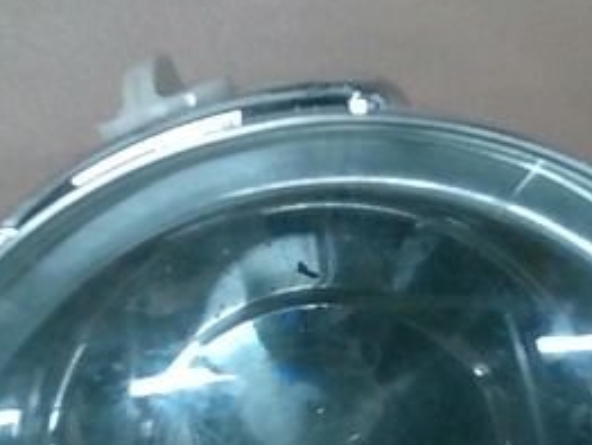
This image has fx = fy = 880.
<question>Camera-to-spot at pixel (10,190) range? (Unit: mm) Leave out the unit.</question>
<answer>325</answer>
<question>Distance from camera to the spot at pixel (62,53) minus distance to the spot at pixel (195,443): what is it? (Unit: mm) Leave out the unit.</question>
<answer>49</answer>
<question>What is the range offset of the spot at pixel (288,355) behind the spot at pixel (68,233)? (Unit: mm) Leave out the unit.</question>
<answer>75</answer>
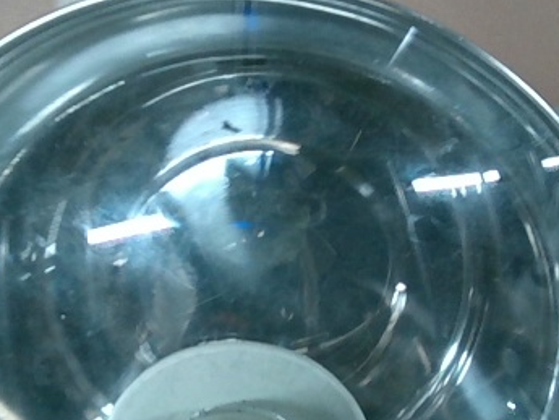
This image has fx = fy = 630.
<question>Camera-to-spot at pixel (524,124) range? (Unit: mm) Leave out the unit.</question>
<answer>186</answer>
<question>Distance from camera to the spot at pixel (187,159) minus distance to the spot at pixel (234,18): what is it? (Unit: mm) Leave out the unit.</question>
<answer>41</answer>
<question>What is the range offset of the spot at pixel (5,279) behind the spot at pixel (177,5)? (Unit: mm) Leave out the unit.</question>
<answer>36</answer>
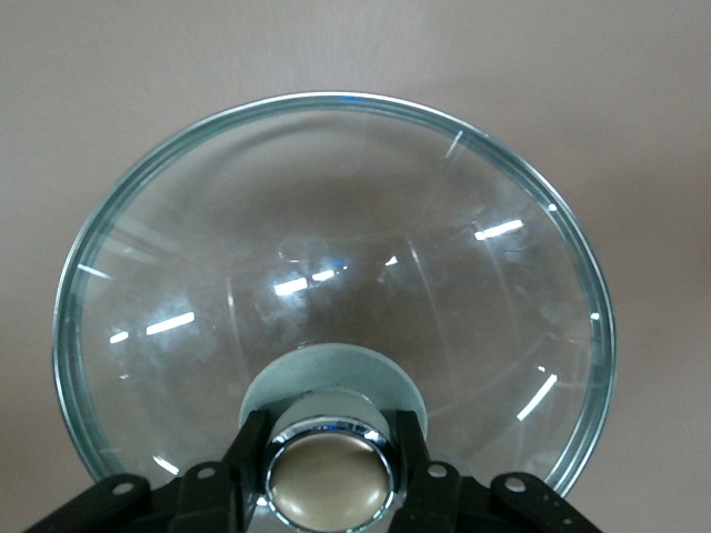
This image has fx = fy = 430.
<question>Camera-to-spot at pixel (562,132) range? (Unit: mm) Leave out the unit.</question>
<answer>218</answer>
